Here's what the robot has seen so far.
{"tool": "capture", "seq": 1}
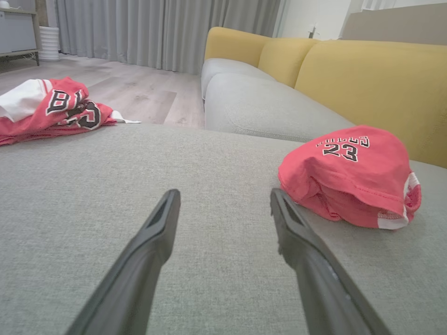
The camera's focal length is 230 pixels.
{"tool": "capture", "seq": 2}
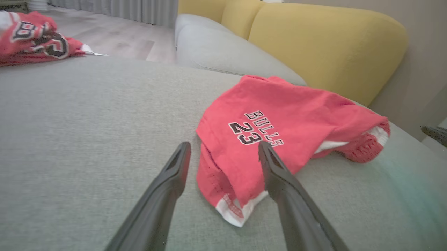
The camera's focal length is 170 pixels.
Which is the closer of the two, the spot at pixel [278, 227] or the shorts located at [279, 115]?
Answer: The spot at pixel [278, 227]
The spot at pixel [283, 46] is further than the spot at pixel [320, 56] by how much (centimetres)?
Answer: 26.4 centimetres
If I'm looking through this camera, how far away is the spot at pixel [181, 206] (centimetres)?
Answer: 14.8 centimetres
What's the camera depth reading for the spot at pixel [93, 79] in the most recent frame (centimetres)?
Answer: 25.6 centimetres
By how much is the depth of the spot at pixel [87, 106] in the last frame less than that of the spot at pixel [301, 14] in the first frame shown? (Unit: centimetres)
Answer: 227.5 centimetres
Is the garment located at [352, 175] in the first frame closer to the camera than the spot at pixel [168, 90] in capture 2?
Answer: Yes
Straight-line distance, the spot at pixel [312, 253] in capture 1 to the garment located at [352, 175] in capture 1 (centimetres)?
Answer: 18.3 centimetres
